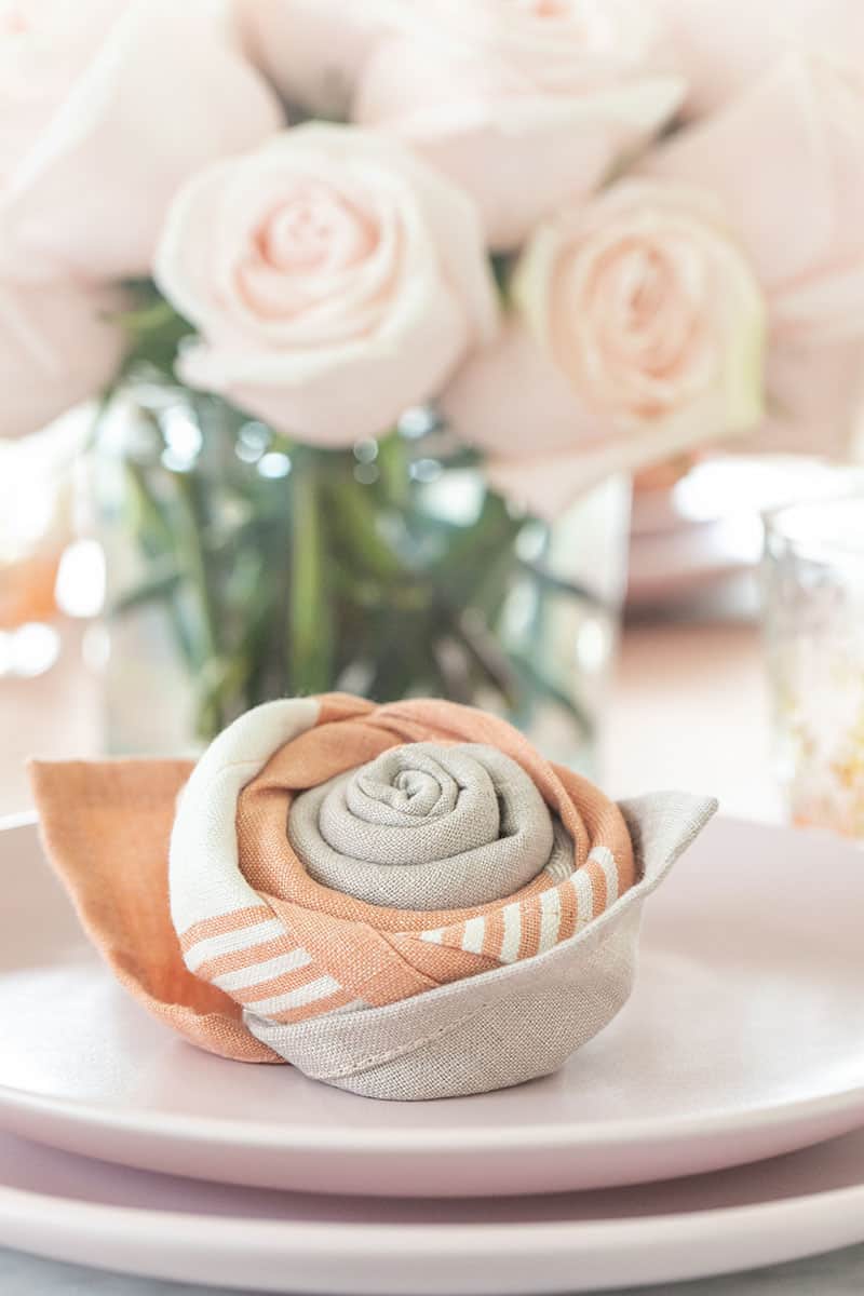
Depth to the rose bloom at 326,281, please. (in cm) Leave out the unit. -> 60.4
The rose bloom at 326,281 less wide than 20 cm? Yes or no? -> yes
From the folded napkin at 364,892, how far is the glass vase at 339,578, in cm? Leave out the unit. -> 26.5
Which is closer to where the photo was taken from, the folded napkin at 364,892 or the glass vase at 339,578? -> folded napkin
